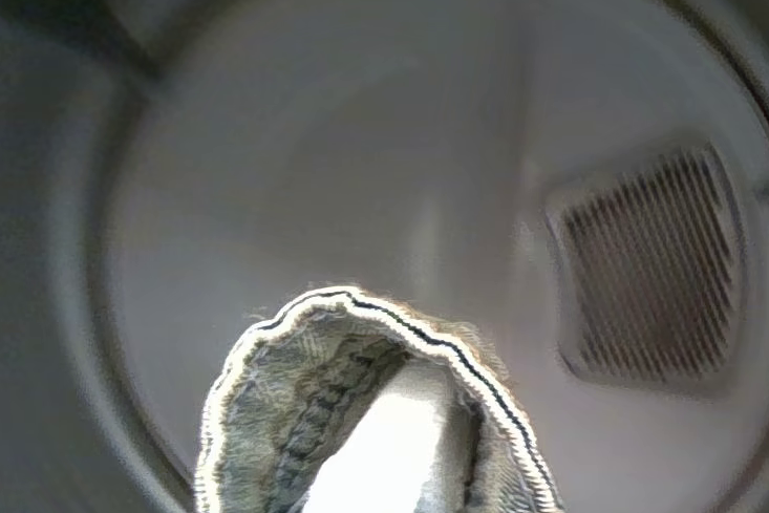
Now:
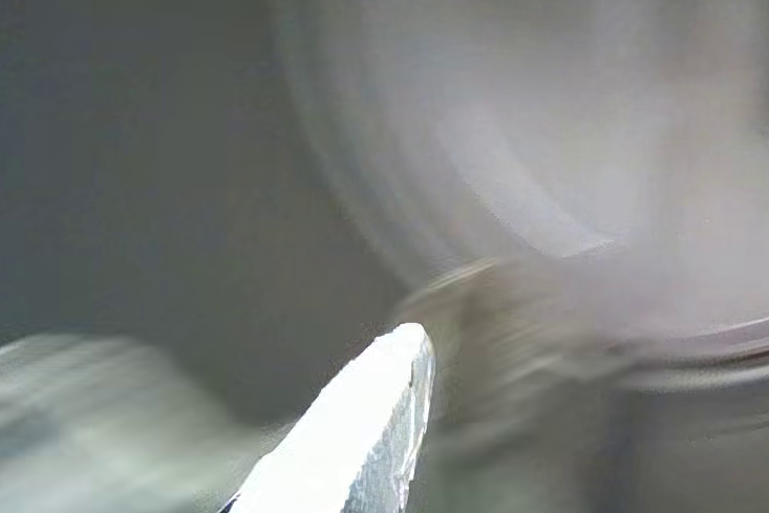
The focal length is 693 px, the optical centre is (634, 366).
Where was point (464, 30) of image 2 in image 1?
[251, 282]
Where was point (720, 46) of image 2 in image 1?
[517, 304]
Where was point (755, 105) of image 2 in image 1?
[554, 356]
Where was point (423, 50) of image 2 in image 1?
[202, 299]
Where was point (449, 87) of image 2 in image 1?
[230, 336]
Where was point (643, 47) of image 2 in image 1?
[442, 303]
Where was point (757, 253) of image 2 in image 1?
[564, 496]
